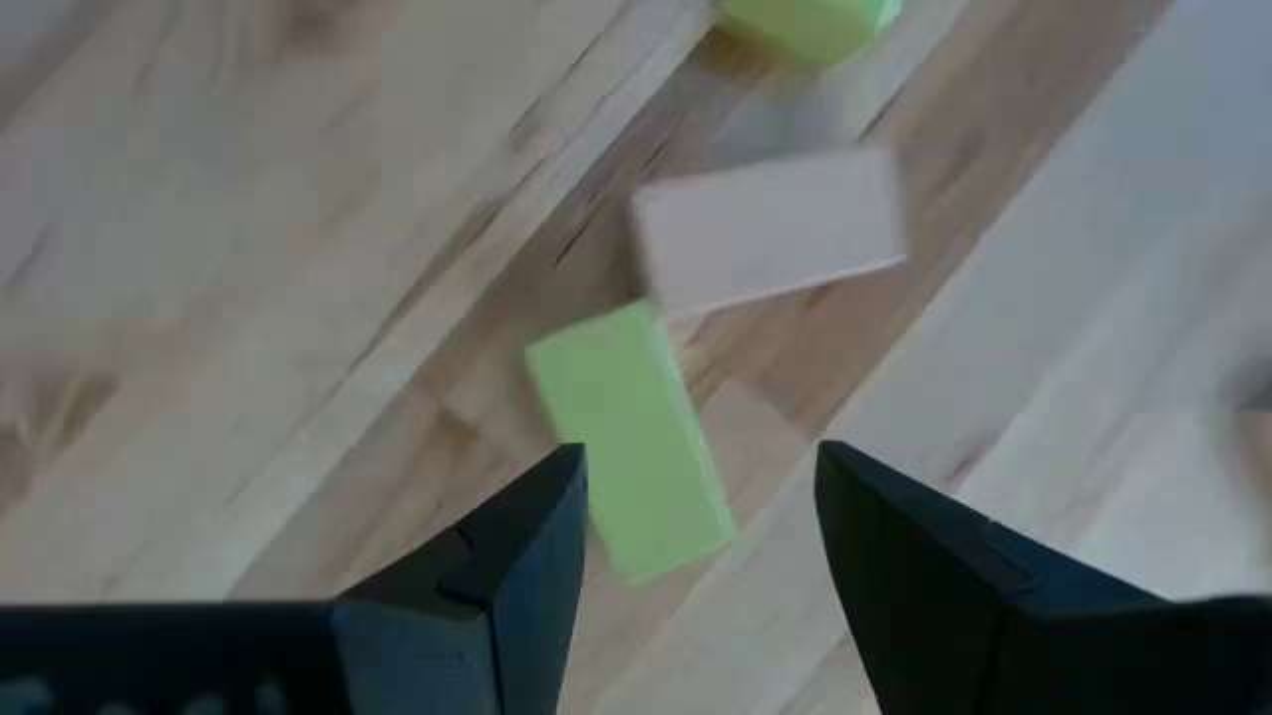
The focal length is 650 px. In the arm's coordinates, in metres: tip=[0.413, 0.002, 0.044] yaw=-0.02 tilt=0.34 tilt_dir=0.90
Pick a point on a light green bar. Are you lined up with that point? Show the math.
Light green bar: pixel (627, 437)
Going straight down, the gripper lands at: (649, 420)
Offset right in the picture ≈ -0.006 m
Offset up in the picture ≈ -0.004 m
Picture right, in the arm's axes = (cos(yaw), sin(yaw)) = (cos(-0.02), sin(-0.02)) = (1.000, -0.020)
Picture up, in the arm's axes = (-sin(yaw), cos(yaw)) = (0.020, 1.000)
Move = offset right × picture right + offset up × picture up = -0.006 × (1.000, -0.020) + (-0.004) × (0.020, 1.000) = (-0.006, -0.004) m
Goal = tip + move = (0.413, 0.002) + (-0.006, -0.004) = (0.407, -0.002) m
Distance to move = √((-0.006)² + (-0.004)²) = 0.007 m
Lined up (within 0.02 m)? 0.007 < 0.02, so yes
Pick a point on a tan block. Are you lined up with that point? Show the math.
Tan block: pixel (772, 227)
Going straight down, the gripper lands at: (649, 420)
Offset right in the picture ≈ 0.029 m
Offset up in the picture ≈ 0.047 m
Picture right, in the arm's axes = (cos(yaw), sin(yaw)) = (cos(-0.02), sin(-0.02)) = (1.000, -0.020)
Picture up, in the arm's axes = (-sin(yaw), cos(yaw)) = (0.020, 1.000)
Move = offset right × picture right + offset up × picture up = 0.029 × (1.000, -0.020) + 0.047 × (0.020, 1.000) = (0.030, 0.046) m
Goal = tip + move = (0.413, 0.002) + (0.030, 0.046) = (0.443, 0.048) m
Distance to move = √(0.030² + 0.046²) = 0.055 m
Lined up (within 0.02 m)? 0.055 ≥ 0.02, so no
